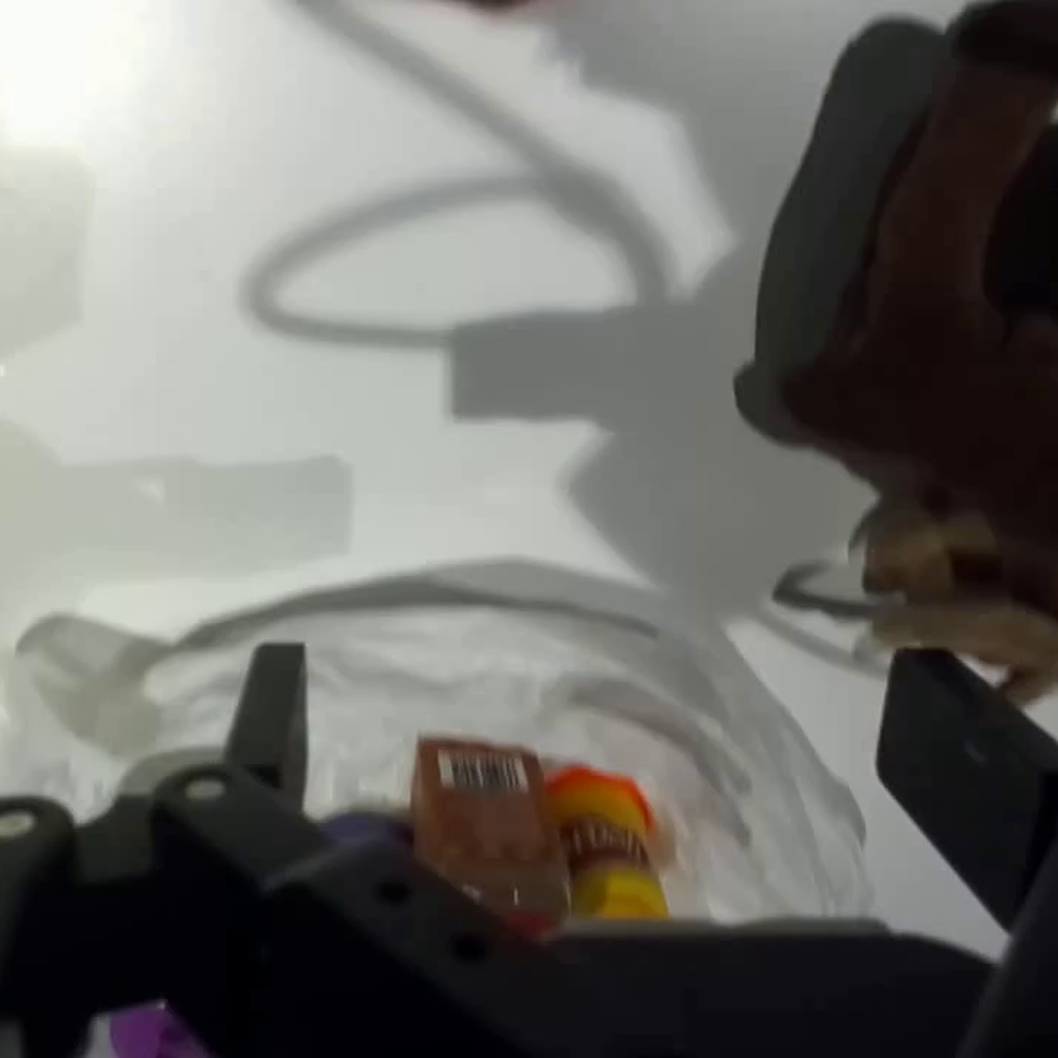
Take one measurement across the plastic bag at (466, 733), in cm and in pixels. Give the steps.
Physical size ≈ 31.8 cm
Opposite edges: (12, 657), (852, 798)
Apparent size = √((852 - 12)² + (798 - 657)²) = 852 px
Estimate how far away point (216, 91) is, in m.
0.30
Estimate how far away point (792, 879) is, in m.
0.36
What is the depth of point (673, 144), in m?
0.31
